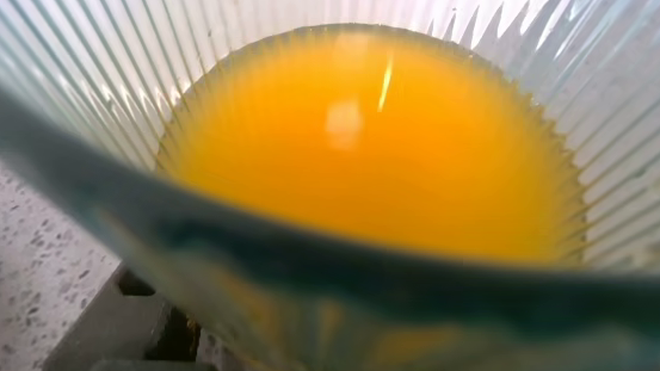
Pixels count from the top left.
What's the distance from my viewpoint to the spot at [96, 266]? Reply in plain English. Answer: The range from the camera to the spot at [96, 266] is 12.4 cm.
Is distance camera to the spot at [36, 209] smaller than 8 cm? Reply YES or NO. Answer: NO
Depth to the spot at [93, 295], please. Reply in plain English. Answer: The distance from the camera to the spot at [93, 295] is 11.8 cm.
How far away from the viewer does the spot at [30, 195] sit? Reply in plain English. Answer: From the lens, the spot at [30, 195] is about 13.8 cm away.
i need the depth for the spot at [17, 212]
Reply in plain English. Answer: The spot at [17, 212] has a depth from the camera of 13.3 cm.
Find the distance between the spot at [30, 195] and the spot at [96, 266]. Reply in plain English. Answer: From the spot at [30, 195] to the spot at [96, 266] it is 4.4 cm.
Find the distance between the spot at [41, 273] and the camera. Reply in plain English. Answer: The camera sees the spot at [41, 273] at a depth of 12.1 cm.
